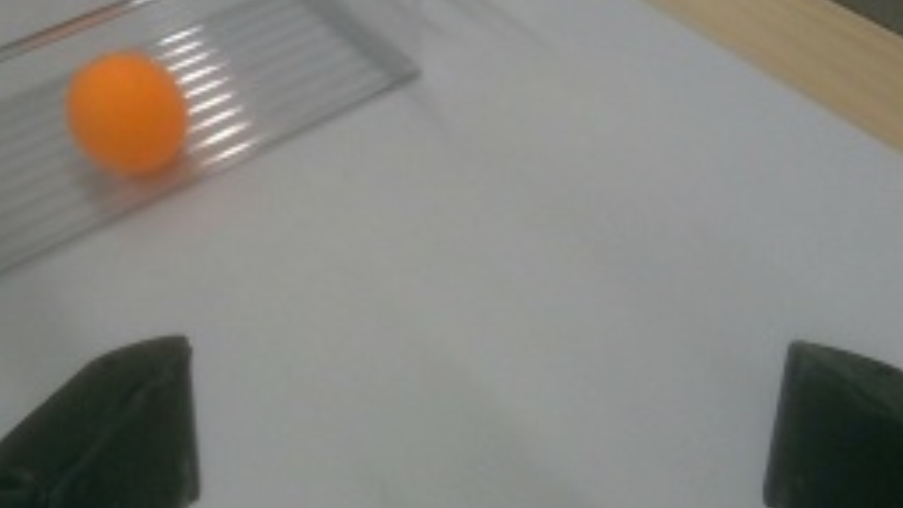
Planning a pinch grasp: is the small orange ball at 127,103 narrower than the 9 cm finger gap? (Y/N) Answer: Y
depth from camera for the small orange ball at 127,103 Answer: ~25.6 cm
